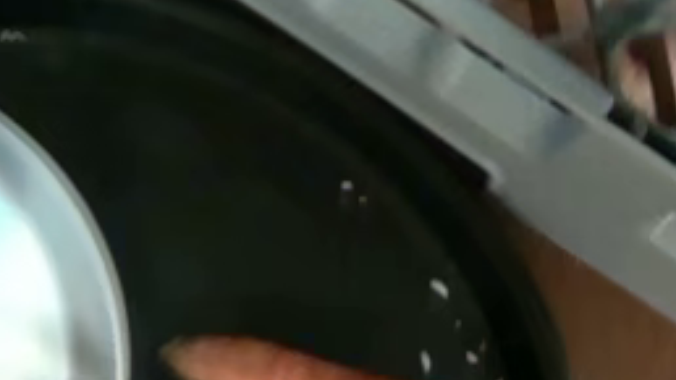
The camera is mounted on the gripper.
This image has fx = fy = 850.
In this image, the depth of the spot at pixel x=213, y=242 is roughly 0.282 m.
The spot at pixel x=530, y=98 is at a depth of 0.223 m.
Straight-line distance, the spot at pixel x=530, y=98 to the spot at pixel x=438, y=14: 0.033 m.
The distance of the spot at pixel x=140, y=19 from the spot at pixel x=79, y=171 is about 0.052 m.
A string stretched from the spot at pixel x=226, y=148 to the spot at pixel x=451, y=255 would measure 0.082 m.
